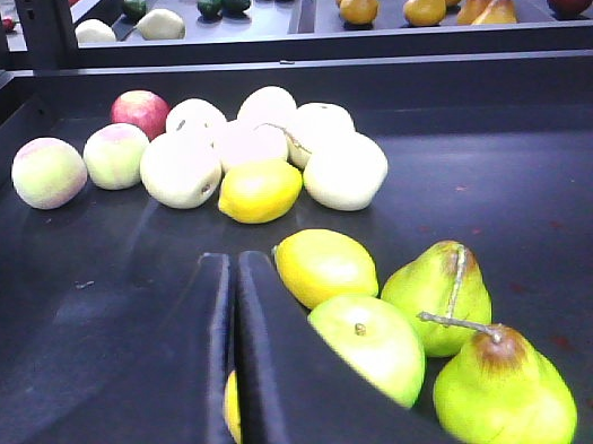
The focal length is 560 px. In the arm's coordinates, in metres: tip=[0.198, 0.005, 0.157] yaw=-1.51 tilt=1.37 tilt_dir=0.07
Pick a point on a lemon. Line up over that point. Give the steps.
Lemon: at (258, 192)
Where the gripper would land: below the image
Error right in the image ≈ 0.029 m
Error up in the image ≈ 0.356 m
Image right, in the arm's axes = (cos(yaw), sin(yaw)) = (cos(-1.51), sin(-1.51)) = (0.061, -0.998)
Image up, in the arm's axes = (-sin(yaw), cos(yaw)) = (0.998, 0.061)
Move = error right · image right + error up · image up = 0.029 · (0.061, -0.998) + 0.356 · (0.998, 0.061) = (0.357, -0.007) m
Goal = tip + move = (0.198, 0.005) + (0.357, -0.007) = (0.555, -0.002) m
Length of the move = √(0.357² + (-0.007)²) = 0.357 m
Lined up already (within 0.02 m)? 0.357 ≥ 0.02, so no
